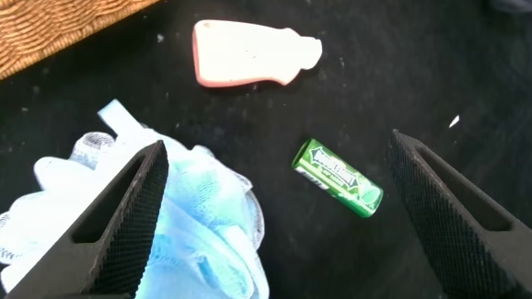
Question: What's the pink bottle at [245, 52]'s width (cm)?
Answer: approx. 4.6 cm

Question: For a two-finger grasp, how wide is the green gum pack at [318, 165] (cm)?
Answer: approx. 2.9 cm

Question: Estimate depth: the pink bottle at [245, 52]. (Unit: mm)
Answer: approx. 241 mm

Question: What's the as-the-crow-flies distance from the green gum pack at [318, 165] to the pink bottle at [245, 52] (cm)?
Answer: approx. 11.0 cm

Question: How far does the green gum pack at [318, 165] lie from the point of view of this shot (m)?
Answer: approx. 0.249 m

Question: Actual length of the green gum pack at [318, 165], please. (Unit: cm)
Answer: approx. 8.2 cm

